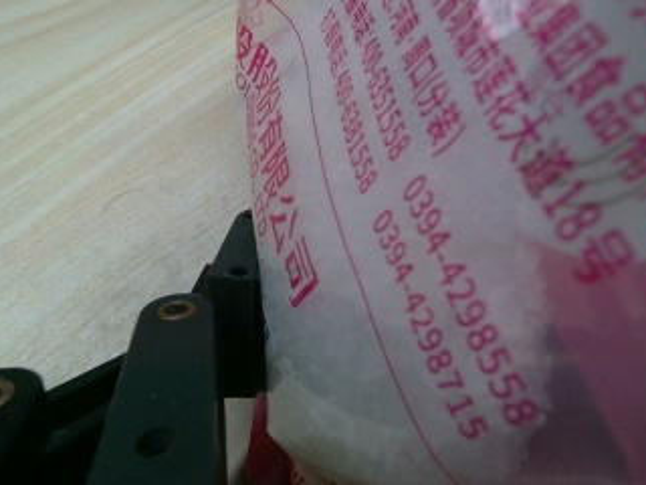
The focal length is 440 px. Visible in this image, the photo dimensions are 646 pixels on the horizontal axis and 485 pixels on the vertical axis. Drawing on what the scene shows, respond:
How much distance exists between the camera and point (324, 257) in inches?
2.83

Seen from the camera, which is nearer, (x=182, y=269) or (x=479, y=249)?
(x=479, y=249)

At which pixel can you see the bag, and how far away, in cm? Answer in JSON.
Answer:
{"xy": [507, 251], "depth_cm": 5.2}

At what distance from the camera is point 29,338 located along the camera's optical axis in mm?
97

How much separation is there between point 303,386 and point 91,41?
14.0 cm

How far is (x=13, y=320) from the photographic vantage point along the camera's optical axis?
0.10 metres

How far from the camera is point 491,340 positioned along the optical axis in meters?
0.05

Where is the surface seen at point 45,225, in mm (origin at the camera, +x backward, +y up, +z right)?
(-111, 4, -70)

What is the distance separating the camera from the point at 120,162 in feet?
0.41

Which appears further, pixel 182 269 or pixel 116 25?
pixel 116 25

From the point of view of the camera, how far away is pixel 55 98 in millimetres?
133

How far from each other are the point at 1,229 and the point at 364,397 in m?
0.10

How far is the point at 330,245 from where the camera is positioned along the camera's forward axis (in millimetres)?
71

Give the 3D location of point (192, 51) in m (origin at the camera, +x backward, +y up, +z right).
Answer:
(-0.152, 0.066, -0.045)

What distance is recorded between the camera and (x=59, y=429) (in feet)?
0.20

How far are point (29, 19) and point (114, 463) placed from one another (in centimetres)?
16.2

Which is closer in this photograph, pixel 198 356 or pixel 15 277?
pixel 198 356
